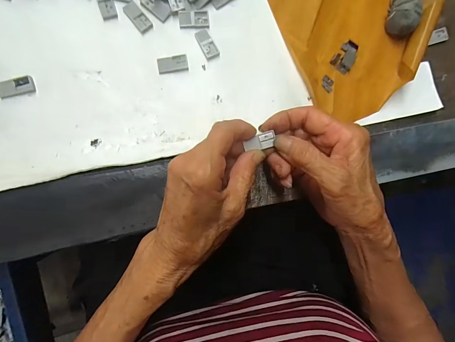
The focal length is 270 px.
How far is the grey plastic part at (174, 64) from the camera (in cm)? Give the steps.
Endpoints: (157, 67), (187, 62)
Physical size ≈ 2.8 cm
Size in pixels = √((187 − 157)² + (67 − 62)²) = 30 px
Depth = focal length × physical size / size in pixels = 270 × 2.8 / 30 = 25.2 cm
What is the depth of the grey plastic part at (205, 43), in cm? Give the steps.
Endpoints: (199, 30), (214, 58)
Physical size ≈ 2.9 cm
Size in pixels = √((214 − 199)² + (58 − 30)²) = 32 px
Depth = focal length × physical size / size in pixels = 270 × 2.9 / 32 = 24.5 cm
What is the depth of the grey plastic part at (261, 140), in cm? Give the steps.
Endpoints: (242, 145), (275, 136)
Physical size ≈ 2.8 cm
Size in pixels = √((275 − 242)² + (145 − 136)²) = 34 px
Depth = focal length × physical size / size in pixels = 270 × 2.8 / 34 = 22.2 cm
